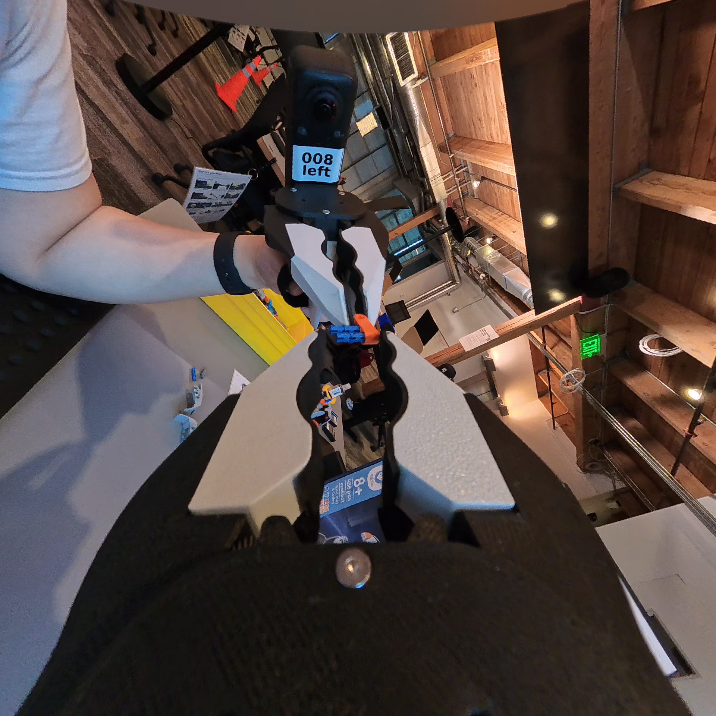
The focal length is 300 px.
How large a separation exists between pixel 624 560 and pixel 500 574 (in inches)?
195.20

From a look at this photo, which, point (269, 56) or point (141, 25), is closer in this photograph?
point (141, 25)

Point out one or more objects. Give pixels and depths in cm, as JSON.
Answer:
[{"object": "blue pegs", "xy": [344, 334], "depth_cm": 15.0}]

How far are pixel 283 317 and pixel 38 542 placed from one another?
67.3 cm

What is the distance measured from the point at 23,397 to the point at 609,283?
4104 millimetres

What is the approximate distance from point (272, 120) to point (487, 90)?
438.3 cm

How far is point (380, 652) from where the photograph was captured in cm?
4.1

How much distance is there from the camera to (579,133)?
246.1 cm

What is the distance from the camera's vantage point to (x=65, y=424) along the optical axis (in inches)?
12.08

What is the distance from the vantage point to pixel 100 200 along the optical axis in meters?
0.319

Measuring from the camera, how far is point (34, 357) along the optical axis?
0.290 metres

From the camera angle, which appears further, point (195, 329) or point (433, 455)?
point (195, 329)

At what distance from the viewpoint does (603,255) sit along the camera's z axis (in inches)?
125.02

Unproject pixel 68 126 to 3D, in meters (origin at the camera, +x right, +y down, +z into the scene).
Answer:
(-0.233, -0.187, 0.243)

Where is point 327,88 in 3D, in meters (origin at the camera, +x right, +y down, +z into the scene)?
(-0.019, -0.170, 0.190)

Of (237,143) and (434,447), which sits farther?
(237,143)

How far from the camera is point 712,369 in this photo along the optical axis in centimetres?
239.1

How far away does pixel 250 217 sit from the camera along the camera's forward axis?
204.2cm
